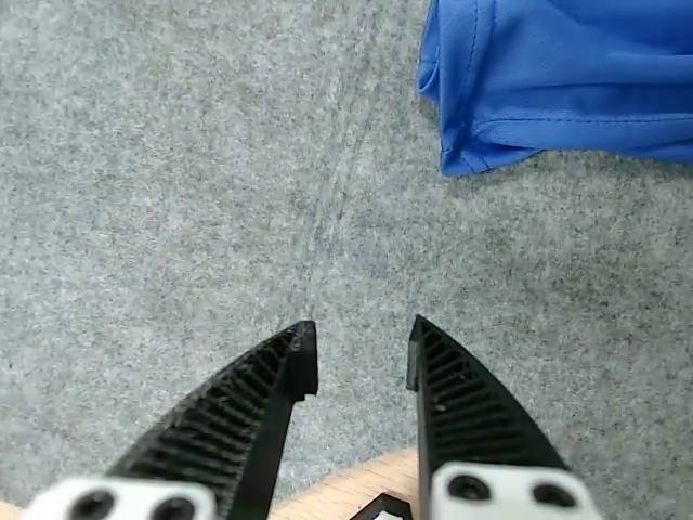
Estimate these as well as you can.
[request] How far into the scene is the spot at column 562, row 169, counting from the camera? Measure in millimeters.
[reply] ~208 mm.
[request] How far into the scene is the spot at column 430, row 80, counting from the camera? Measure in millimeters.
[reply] ~206 mm.
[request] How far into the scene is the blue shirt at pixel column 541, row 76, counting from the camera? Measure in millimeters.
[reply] ~182 mm.
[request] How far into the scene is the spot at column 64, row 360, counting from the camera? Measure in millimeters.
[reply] ~253 mm.
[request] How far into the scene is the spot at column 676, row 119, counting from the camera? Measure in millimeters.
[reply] ~181 mm.
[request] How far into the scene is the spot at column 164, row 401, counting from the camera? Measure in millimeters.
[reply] ~244 mm.
